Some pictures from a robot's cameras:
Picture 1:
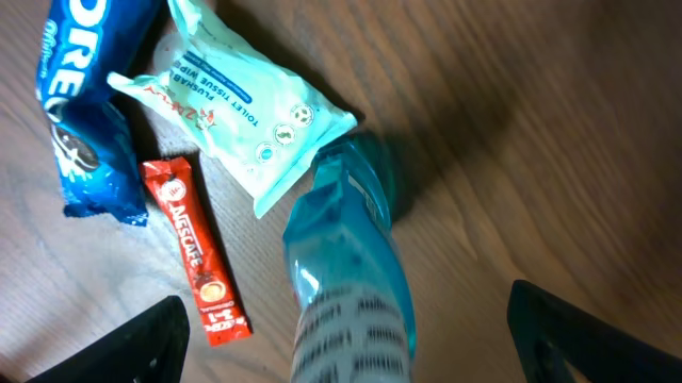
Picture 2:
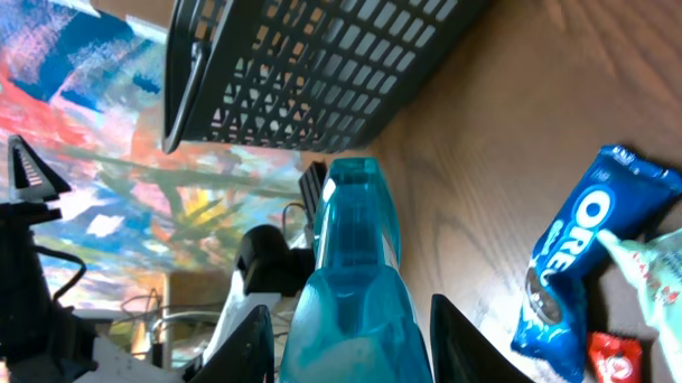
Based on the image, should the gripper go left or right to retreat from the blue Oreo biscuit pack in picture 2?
left
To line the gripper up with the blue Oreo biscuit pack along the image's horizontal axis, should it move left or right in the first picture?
left
